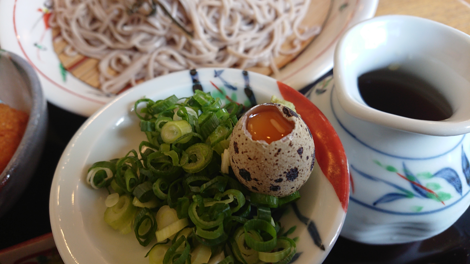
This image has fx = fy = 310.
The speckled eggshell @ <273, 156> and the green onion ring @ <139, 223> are 5 centimetres apart.
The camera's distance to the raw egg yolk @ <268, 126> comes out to 9 centimetres.
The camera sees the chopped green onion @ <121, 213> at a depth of 10 centimetres.
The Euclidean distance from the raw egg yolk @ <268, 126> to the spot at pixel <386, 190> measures 4 centimetres.
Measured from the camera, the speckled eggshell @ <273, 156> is 8 centimetres away.
